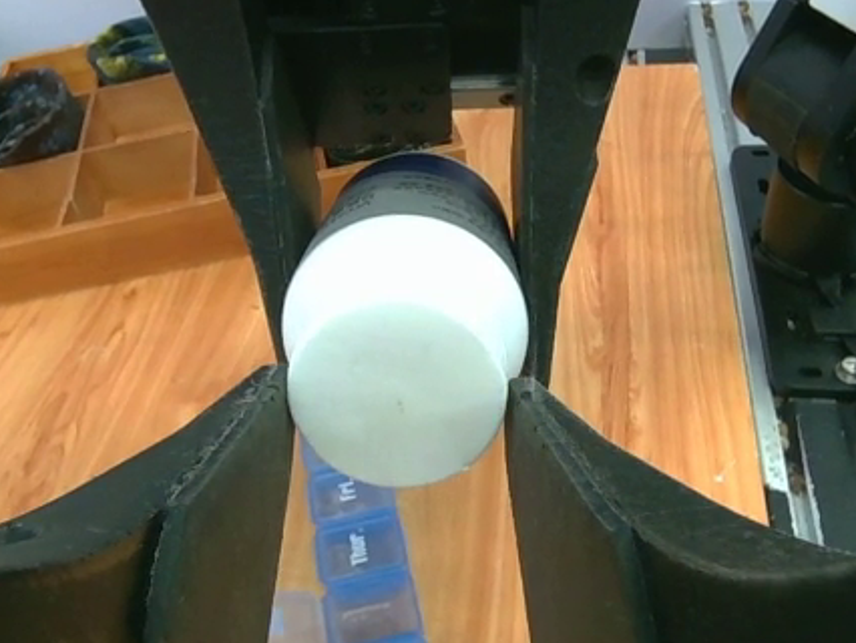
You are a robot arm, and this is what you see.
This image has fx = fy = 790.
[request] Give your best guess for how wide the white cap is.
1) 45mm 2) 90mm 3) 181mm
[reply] 1)
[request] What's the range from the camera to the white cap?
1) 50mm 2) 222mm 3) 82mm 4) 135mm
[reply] 4)
